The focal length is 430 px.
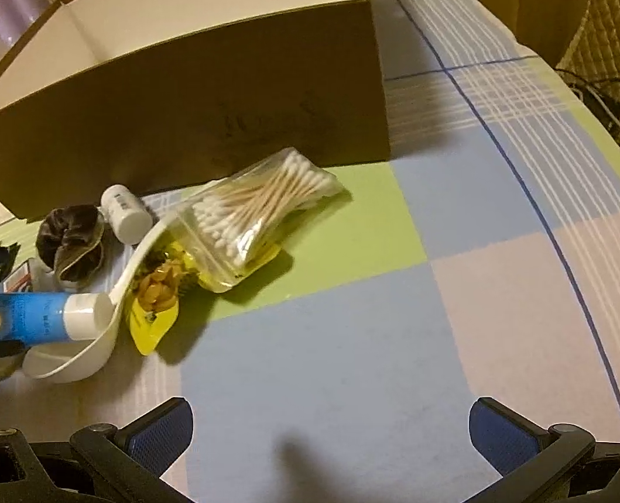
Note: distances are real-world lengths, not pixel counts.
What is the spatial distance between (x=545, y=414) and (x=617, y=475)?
0.135m

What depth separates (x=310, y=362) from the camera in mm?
218

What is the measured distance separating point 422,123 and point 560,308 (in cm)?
16.2

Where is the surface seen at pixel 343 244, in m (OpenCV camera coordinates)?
(0.020, -0.004, 0.253)

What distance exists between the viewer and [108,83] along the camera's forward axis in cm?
22.7

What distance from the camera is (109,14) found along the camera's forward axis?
1.355 feet

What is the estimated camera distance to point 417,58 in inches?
13.43

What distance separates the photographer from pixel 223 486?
0.626ft

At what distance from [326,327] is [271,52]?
149mm

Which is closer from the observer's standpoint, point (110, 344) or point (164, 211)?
point (110, 344)

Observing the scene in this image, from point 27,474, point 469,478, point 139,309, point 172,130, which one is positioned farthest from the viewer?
point 172,130

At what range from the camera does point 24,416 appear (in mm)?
238

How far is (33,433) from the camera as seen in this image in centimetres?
23.0

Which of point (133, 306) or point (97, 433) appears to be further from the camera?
point (133, 306)

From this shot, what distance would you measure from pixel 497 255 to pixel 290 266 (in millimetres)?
118

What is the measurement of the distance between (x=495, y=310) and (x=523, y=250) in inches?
1.67

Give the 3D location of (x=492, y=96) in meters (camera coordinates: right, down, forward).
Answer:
(0.136, -0.120, 0.298)

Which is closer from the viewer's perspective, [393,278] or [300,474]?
[300,474]

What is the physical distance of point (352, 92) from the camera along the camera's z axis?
236 millimetres

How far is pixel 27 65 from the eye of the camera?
0.353 metres

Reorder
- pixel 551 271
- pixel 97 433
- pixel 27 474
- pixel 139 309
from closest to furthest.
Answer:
pixel 27 474
pixel 97 433
pixel 551 271
pixel 139 309

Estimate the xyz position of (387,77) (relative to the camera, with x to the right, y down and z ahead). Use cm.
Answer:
(6.1, -14.3, 33.4)

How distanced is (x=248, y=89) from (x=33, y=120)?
6.05 inches
